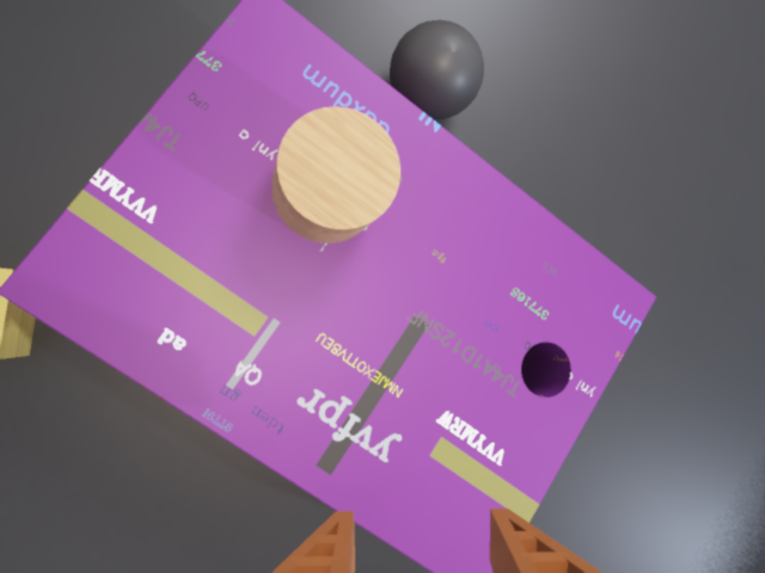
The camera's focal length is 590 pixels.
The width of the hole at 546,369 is 2.1cm.
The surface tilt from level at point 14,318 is 90 degrees.
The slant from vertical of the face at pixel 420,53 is 51 degrees.
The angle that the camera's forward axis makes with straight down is 15 degrees.
